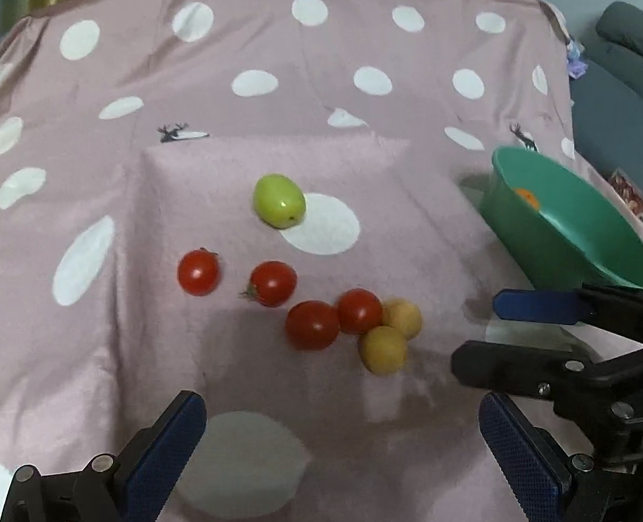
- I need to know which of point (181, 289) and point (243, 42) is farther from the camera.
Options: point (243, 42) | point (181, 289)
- point (243, 42)
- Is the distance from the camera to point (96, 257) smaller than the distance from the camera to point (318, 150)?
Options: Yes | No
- Yes
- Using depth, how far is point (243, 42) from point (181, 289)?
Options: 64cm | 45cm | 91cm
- 45cm
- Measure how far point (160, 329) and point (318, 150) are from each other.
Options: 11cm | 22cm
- 22cm
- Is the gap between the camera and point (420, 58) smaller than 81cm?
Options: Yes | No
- Yes
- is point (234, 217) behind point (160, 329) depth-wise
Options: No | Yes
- Yes
